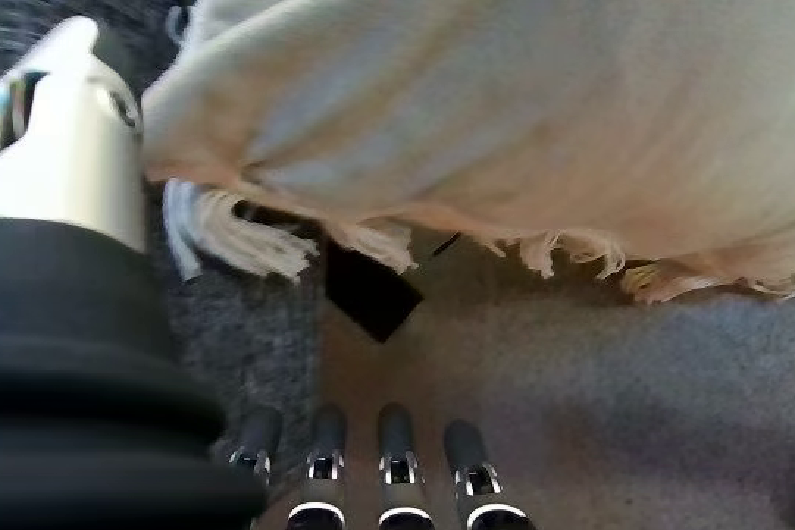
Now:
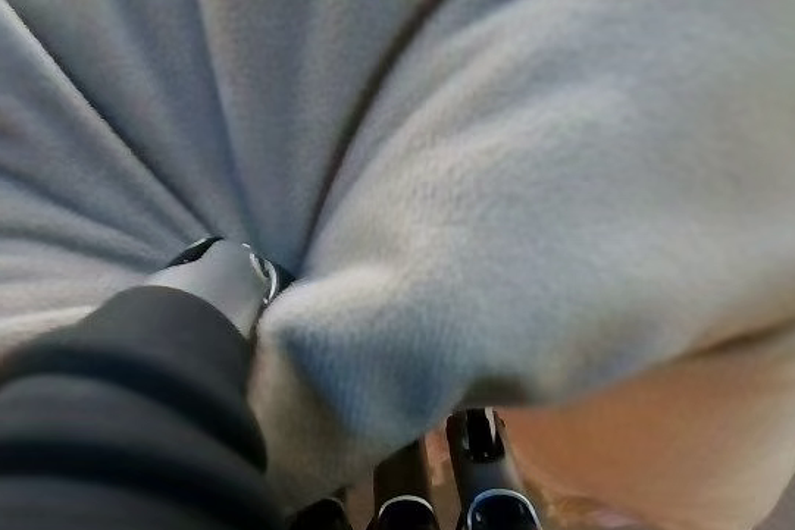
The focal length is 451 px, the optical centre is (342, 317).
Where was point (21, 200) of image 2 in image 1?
out of view
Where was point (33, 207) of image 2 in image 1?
out of view
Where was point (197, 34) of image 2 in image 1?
out of view
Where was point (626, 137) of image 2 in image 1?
out of view
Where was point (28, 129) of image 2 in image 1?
out of view
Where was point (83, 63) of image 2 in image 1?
out of view
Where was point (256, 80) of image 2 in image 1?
out of view
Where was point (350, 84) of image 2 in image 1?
out of view
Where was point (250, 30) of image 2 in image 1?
out of view
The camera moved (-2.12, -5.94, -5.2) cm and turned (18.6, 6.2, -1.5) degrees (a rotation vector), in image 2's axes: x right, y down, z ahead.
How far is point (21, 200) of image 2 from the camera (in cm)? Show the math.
Same point in image 1: out of view, so can't triangulate
Depth by eye ≈ 9.6 cm
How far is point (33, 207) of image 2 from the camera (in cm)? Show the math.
Same point in image 1: out of view, so can't triangulate
Depth by eye ≈ 9.6 cm
